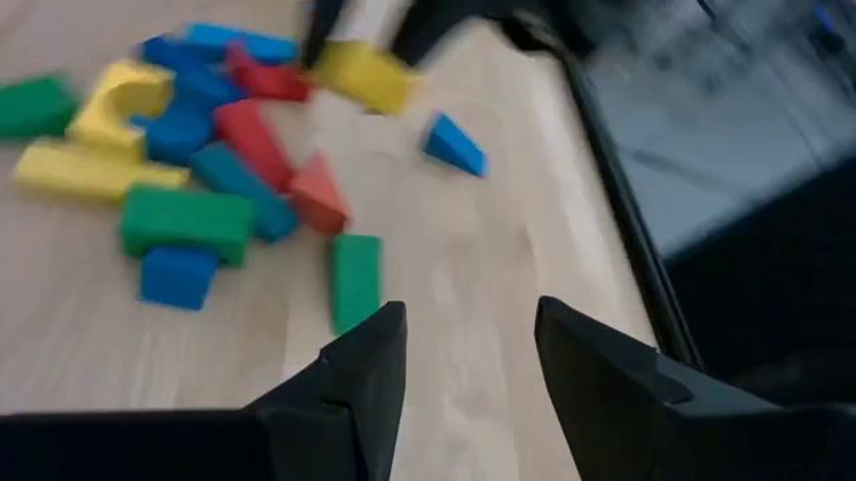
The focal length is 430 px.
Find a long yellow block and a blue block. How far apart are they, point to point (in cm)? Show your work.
Long yellow block: pixel (357, 71), depth: about 14.7 cm
Blue block: pixel (179, 267), depth: about 21.3 cm
Offset across the image: about 12.2 cm
Depth offset = 21.3 - 14.7 = 6.6 cm
Straight-line distance = sqrt(offset across the image^2 + depth offset^2) = sqrt(12.2^2 + 6.6^2) = 13.9 cm
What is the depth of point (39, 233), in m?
0.216
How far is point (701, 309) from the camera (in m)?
1.362
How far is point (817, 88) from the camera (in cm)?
301.3
